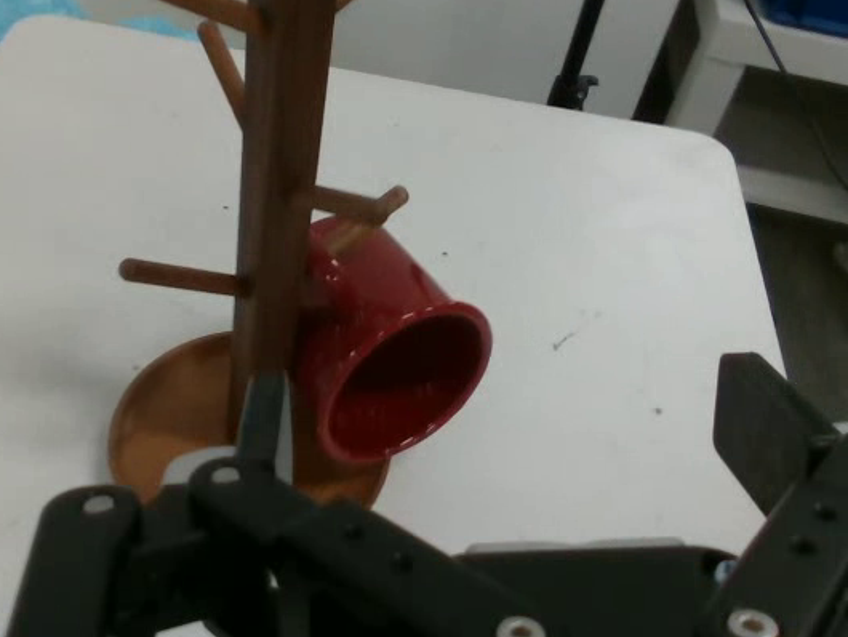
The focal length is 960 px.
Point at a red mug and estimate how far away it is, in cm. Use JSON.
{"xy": [402, 384], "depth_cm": 50.7}
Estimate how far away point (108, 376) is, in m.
0.545
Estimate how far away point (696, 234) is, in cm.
70.0
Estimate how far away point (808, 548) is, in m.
0.108
